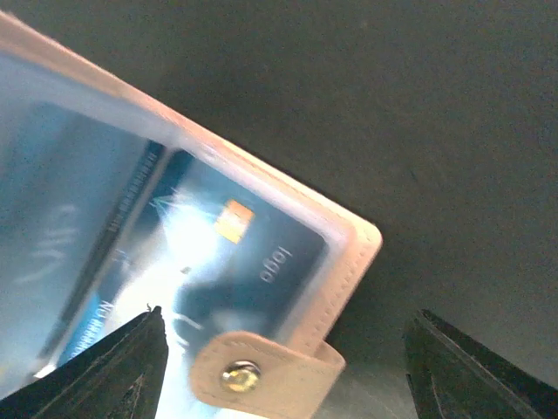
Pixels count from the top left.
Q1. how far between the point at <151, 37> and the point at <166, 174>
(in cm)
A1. around 4.6 centimeters

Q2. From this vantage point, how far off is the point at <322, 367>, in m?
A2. around 0.097 meters

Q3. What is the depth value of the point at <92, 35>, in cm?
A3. around 11.4 centimeters

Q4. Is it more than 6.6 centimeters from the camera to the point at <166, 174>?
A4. yes

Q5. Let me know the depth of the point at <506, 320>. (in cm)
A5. around 10.7 centimeters

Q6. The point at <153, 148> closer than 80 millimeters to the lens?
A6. no

